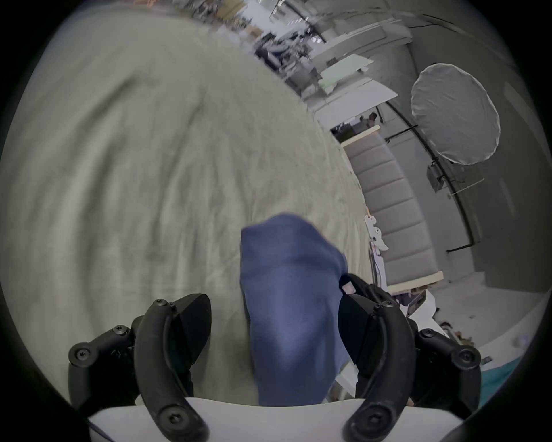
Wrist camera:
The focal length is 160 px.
(1) Report the depth value at the spot at pixel (184,214). Use cm. Reply in plain English.
Solution: Maybe 11.0 centimetres.
(2) Please determine how far apart the spot at pixel (195,252) and the spot at pixel (227,133) are. Use cm. Reply in plain English.
Solution: Close to 15.0 centimetres.
(3) How much distance lies between the spot at pixel (184,214) and the spot at pixel (331,186), point to point, in cm? Reply in plain English.
Solution: Estimated: 43.7 centimetres.
(4) Report the depth value at the spot at pixel (417,249). Use cm. Reply in plain English.
Solution: Estimated at 72.0 centimetres.
(5) For the spot at pixel (194,180) and the spot at pixel (227,133), which is farther from the camera? Reply in plain English.
Solution: The spot at pixel (227,133) is more distant.
(6) Measure the straight-line distance from the spot at pixel (194,180) to the spot at pixel (370,133). Use cm. Reply in plain English.
Solution: approx 141.8 centimetres
(7) Which is closer: the spot at pixel (195,252), the spot at pixel (331,186)? Reply in plain English.
Solution: Going with the spot at pixel (195,252).
